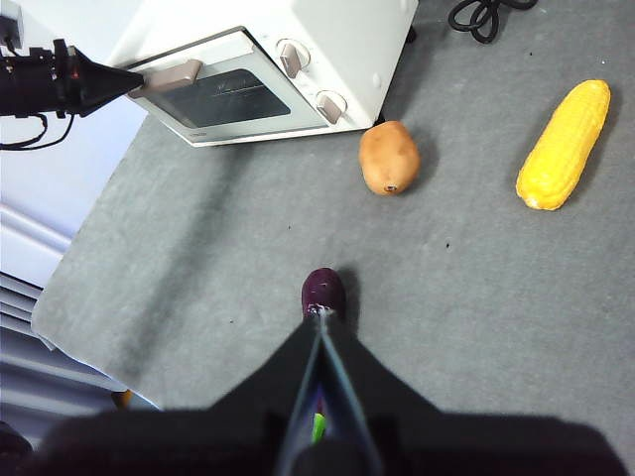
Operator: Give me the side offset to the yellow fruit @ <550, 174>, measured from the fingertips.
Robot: Looks like 0.186 m to the right.
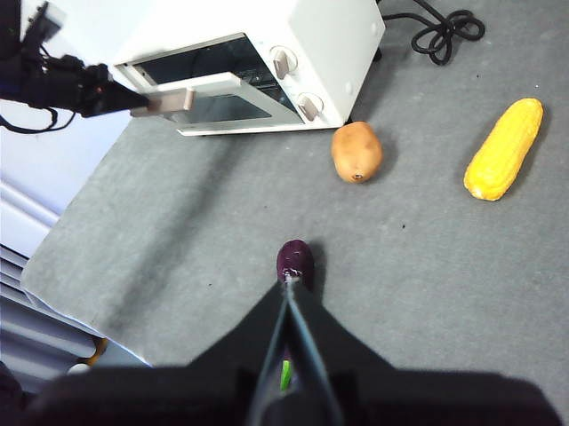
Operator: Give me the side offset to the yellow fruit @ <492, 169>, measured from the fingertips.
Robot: Looks like 0.203 m to the right.
